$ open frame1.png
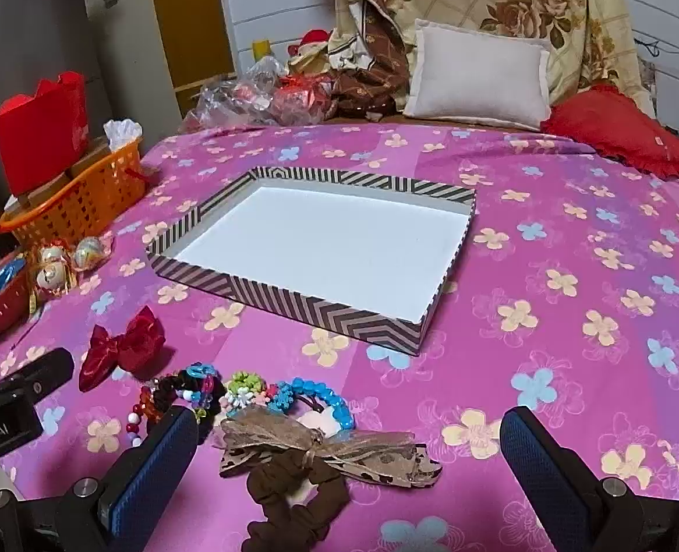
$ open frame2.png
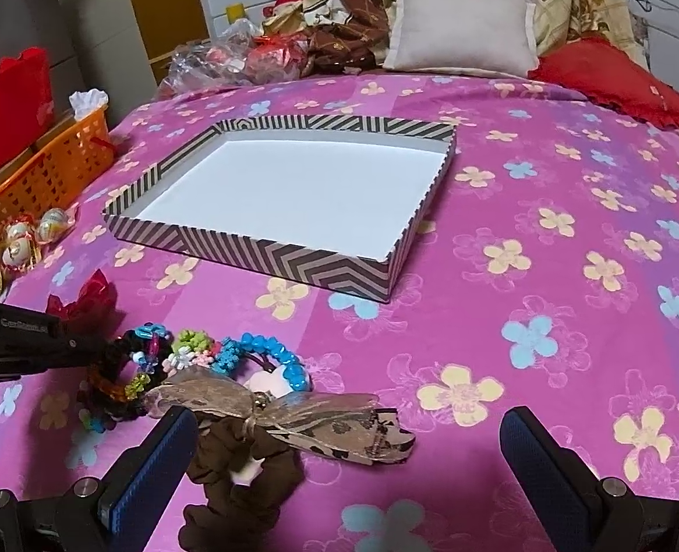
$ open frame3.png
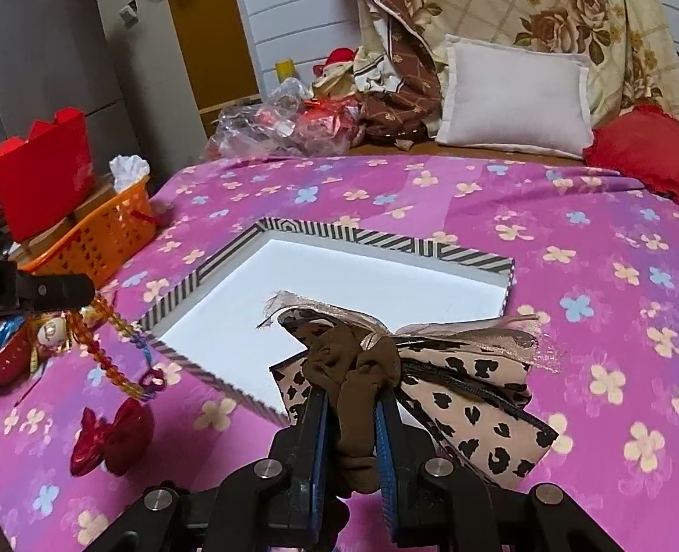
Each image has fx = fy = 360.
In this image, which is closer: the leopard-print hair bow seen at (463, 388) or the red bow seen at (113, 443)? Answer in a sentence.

The leopard-print hair bow sits closer.

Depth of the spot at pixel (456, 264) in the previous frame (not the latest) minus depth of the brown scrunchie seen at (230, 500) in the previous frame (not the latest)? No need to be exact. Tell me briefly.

Around 11cm, I think.

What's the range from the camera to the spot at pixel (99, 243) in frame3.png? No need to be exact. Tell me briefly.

Maybe 51cm.

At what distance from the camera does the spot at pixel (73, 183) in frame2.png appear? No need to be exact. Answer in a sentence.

I'd estimate 50cm.

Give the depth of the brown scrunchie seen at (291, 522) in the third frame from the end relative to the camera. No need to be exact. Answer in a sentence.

It's 17cm away.

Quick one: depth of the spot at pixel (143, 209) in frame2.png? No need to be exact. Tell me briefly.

Estimated at 38cm.

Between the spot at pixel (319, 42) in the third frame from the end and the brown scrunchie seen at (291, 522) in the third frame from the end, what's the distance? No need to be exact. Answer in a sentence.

That's roughly 122cm.

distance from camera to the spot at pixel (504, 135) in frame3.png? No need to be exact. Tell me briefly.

Depth: 76cm.

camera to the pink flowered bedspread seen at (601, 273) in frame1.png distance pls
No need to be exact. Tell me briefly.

Depth: 31cm.

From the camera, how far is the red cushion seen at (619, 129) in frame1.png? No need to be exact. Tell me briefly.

Around 57cm.

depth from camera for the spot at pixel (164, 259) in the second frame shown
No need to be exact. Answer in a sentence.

Its depth is about 31cm.

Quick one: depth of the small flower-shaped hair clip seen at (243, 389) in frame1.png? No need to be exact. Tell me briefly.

Approximately 23cm.

